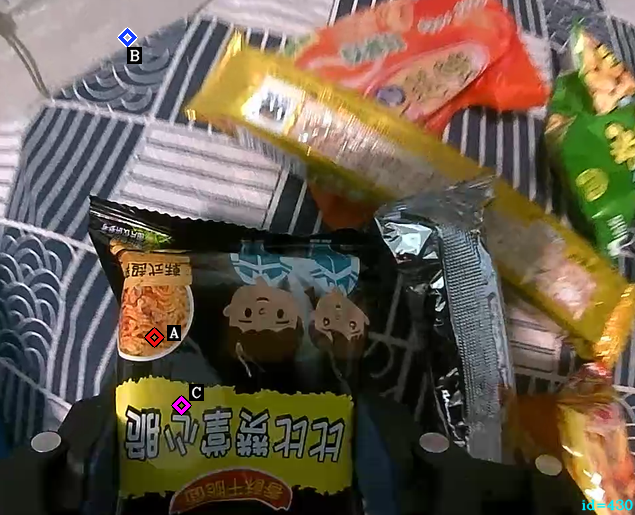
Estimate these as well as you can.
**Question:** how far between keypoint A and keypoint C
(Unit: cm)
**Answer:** 1.7

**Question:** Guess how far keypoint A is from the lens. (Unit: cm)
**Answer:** 9.0

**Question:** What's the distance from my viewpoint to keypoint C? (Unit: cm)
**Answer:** 8.8

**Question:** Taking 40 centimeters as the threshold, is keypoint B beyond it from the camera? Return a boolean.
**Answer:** true

